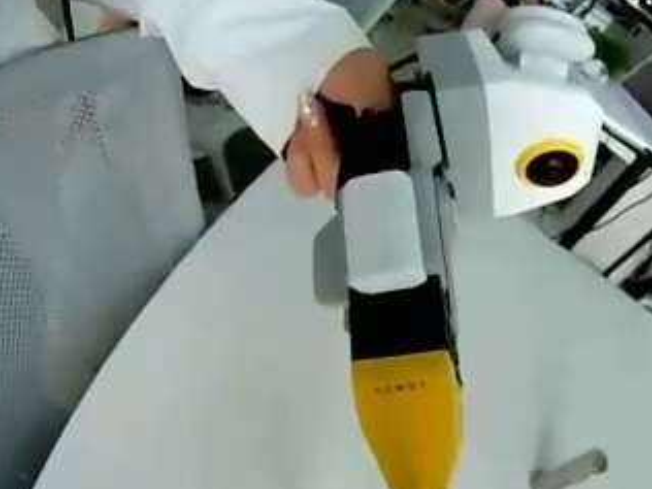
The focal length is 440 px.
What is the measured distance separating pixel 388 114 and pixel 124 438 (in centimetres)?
21.5

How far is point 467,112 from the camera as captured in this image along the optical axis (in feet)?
0.455

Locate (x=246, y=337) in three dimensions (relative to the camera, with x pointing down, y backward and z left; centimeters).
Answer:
(6.0, -28.8, 5.4)

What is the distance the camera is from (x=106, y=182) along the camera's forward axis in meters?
0.261

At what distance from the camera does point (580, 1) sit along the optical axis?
3693 mm

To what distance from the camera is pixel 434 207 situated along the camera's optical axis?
0.399 feet

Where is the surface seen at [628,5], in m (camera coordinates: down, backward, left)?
(-2.845, -3.386, -2.938)

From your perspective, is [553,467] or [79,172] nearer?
[79,172]

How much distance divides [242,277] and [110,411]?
0.452ft

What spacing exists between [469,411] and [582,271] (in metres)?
0.325

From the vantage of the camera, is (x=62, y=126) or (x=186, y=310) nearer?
(x=62, y=126)

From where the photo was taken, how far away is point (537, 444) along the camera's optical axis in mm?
296

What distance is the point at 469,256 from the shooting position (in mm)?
432

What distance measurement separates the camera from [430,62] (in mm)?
144

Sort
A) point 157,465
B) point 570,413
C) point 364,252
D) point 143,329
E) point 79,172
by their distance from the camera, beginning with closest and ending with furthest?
point 364,252 < point 157,465 < point 79,172 < point 143,329 < point 570,413

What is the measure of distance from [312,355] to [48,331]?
0.183 metres

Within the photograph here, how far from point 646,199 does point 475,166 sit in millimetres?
1981

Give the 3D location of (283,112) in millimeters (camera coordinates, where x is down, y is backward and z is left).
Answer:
(-57, -184, 19)

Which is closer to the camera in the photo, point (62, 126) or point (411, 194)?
point (411, 194)

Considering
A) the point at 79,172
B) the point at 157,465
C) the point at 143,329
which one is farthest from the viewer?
the point at 143,329

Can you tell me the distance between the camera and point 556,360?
37.1 centimetres

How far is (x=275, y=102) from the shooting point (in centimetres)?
18.4
